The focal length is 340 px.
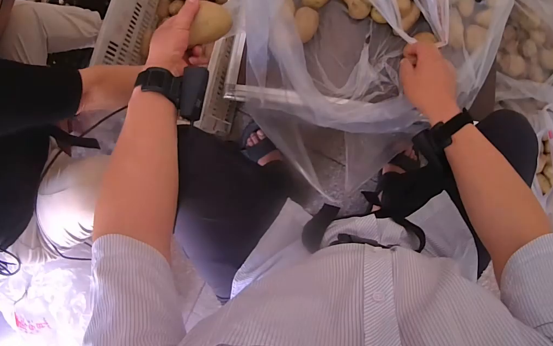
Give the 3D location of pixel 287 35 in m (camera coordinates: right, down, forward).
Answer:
(0.018, -0.241, 0.553)

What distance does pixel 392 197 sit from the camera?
0.73 metres

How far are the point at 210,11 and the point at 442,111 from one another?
0.38m

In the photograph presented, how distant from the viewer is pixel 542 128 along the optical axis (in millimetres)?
663

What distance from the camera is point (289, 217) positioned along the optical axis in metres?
0.53

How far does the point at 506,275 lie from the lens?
305 millimetres

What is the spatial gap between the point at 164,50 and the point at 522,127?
57.2 centimetres

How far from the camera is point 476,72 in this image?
20.44 inches

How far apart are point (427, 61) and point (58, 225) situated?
2.292 feet

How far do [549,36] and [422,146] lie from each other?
614 mm

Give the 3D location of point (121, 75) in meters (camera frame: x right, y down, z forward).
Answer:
(-0.279, -0.164, 0.534)

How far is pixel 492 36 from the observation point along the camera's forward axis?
0.51m

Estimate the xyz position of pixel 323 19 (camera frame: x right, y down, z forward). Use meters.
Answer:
(0.090, -0.297, 0.598)

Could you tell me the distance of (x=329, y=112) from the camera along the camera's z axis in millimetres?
577

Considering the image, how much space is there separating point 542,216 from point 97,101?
0.72 m

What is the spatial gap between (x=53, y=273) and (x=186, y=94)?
0.68 metres

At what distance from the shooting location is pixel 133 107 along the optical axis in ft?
1.30

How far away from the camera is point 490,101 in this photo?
1.900ft
